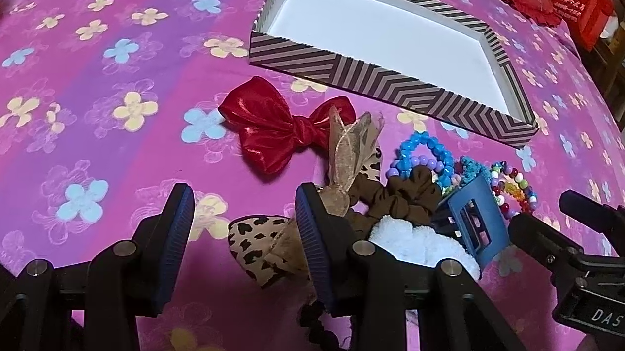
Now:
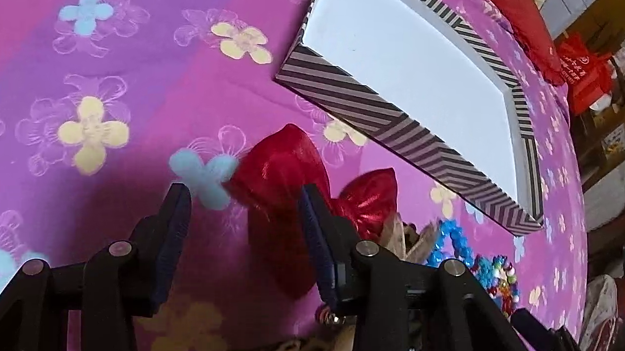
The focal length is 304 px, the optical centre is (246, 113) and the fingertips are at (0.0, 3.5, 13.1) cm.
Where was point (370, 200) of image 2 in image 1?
[325, 118]
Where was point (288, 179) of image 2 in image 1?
[259, 107]
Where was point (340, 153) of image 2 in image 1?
[305, 98]
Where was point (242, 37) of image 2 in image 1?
[225, 44]
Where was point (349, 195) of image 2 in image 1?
[308, 117]
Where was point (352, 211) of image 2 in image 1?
[310, 125]
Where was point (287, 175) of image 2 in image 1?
[258, 105]
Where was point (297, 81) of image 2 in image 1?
[263, 58]
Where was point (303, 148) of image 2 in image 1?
[268, 90]
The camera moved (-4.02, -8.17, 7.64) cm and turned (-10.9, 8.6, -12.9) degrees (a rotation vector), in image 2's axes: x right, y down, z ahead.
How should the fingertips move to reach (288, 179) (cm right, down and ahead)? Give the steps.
Match in image 1: (259, 107)
Lens distortion: small
Corrected for the turn = (259, 107) rotated by (10.9, -8.6, 12.9) degrees = (221, 46)
Parallax in y = 46 - 179 = -133 px
Pixels from centre = 46 - 113 = -67 px
Depth = (focal length · move down - pixels from centre · move ahead) / parallax = (304 · (-8.17) - (-67) · 7.64) / (-133) = (-2483.68 - (-511.88)) / (-133) = -1971.8 / (-133) = 14.8 cm
Right of the camera = (x - centre x) · depth / focal length = (288 - 246) · 14.8 / 304 = 2.0 cm
Down from the camera = (y - centre y) · depth / focal length = (179 - 113) · 14.8 / 304 = 3.2 cm
Offset = (right, down, depth) - fingertips = (2.0, 3.2, 14.8) - (0.0, 3.5, 13.1) = (2.0, -0.3, 1.7) cm
Would closing now pinch that exact spot? no
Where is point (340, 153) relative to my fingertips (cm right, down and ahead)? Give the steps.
Match in image 1: (305, 98)
Lens distortion: small
Corrected for the turn = (305, 98) rotated by (10.9, -8.6, 12.9) degrees = (268, 49)
Parallax in y = 49 - 153 = -104 px
Pixels from centre = 49 - 113 = -64 px
Depth = (focal length · move down - pixels from centre · move ahead) / parallax = (304 · (-8.17) - (-64) · 7.64) / (-104) = (-2483.68 - (-488.96)) / (-104) = -1994.72 / (-104) = 19.2 cm
Right of the camera ≈ 6.2 cm
Down from the camera ≈ 2.6 cm
Offset = (right, down, depth) - fingertips = (6.2, 2.6, 19.2) - (0.0, 3.5, 13.1) = (6.2, -0.9, 6.1) cm
Would closing now pinch that exact spot? no
